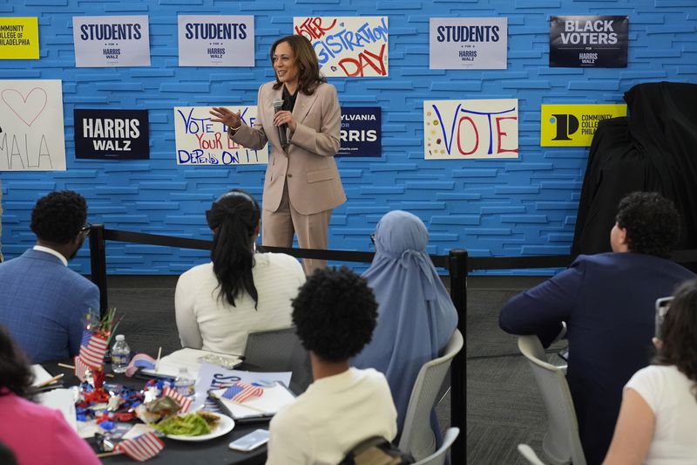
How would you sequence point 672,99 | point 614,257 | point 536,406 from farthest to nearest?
point 672,99 > point 536,406 > point 614,257

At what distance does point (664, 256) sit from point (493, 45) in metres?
3.67

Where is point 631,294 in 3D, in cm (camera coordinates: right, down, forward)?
(86, 19, 256)

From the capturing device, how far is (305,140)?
4.44 metres

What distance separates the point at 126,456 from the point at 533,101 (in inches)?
185

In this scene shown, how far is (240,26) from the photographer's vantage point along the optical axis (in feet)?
19.9

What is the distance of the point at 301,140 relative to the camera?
14.6 feet

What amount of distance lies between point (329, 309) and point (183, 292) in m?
1.07

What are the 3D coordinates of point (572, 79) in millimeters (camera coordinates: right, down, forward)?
(1615, -1098, 6082)

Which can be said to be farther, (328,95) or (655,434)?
(328,95)

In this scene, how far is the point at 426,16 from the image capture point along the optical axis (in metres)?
6.07

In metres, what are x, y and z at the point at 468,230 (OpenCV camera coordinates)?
(0.89, -0.01, 6.25)

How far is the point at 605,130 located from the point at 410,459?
4.38 metres

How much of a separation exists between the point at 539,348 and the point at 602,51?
3.77 meters

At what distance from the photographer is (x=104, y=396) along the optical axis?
2404 millimetres

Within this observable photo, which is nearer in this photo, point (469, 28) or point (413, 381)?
point (413, 381)

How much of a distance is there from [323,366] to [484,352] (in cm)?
322

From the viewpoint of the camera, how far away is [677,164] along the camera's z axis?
18.1ft

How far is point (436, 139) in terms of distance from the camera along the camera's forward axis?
20.2 feet

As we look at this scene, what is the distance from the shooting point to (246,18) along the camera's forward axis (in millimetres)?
6062

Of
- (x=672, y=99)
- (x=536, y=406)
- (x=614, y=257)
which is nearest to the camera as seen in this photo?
(x=614, y=257)

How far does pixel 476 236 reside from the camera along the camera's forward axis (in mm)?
6262

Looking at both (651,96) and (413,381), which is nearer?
(413,381)
